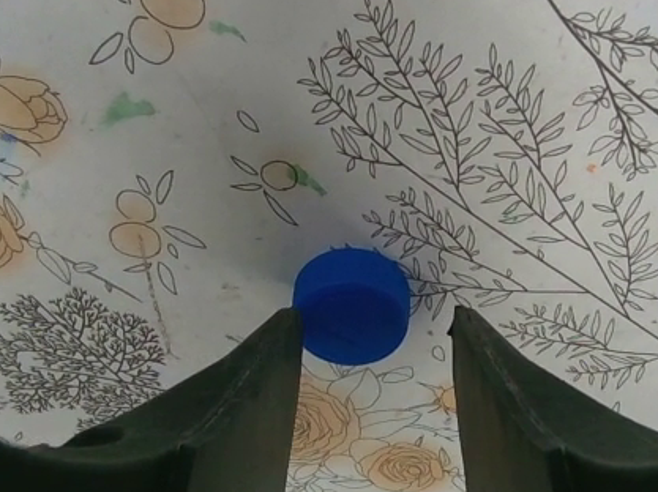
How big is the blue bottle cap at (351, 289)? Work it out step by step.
Real size ≈ 3.0 cm
Opposite edges: (351, 248), (351, 365)
Size in pixels = 365 - 248 = 117 px
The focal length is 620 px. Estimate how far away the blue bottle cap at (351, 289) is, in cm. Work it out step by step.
Depth = focal length · real size / size in pixels = 620 · 3.0 / 117 = 15.9 cm
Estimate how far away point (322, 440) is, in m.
0.198
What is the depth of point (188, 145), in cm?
14.0
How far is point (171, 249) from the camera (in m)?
0.156
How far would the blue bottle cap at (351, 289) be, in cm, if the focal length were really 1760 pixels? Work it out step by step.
Depth = focal length · real size / size in pixels = 1760 · 3.0 / 117 = 45.1 cm
